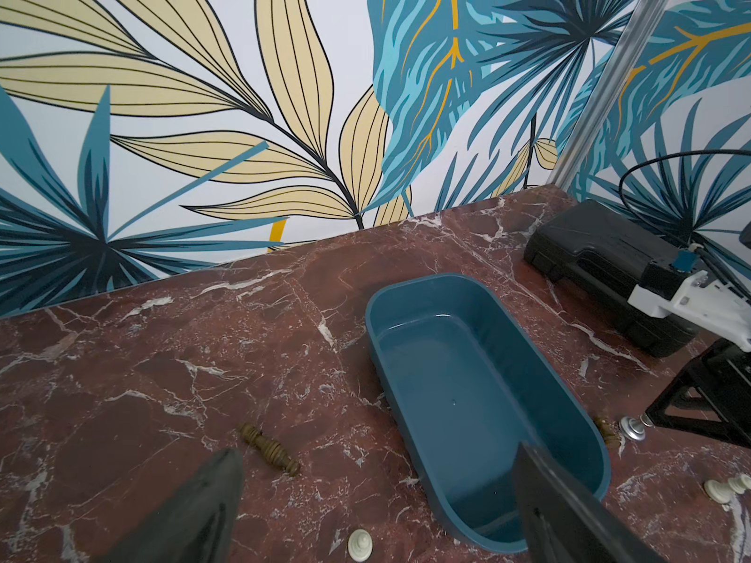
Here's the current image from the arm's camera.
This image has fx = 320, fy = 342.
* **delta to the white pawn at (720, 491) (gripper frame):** 35.2 cm to the right, 23.9 cm down, 13.3 cm forward
